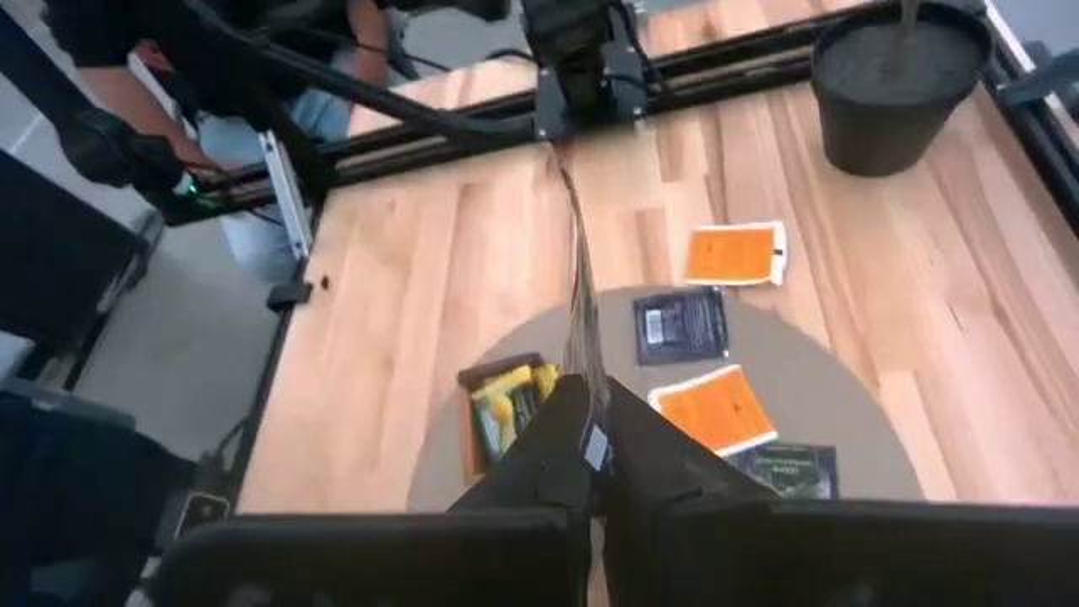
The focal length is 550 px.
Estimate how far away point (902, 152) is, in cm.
44.4
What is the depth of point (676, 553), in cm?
5.8
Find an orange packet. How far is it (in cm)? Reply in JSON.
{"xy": [735, 255], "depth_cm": 48.0}
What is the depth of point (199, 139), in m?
1.29
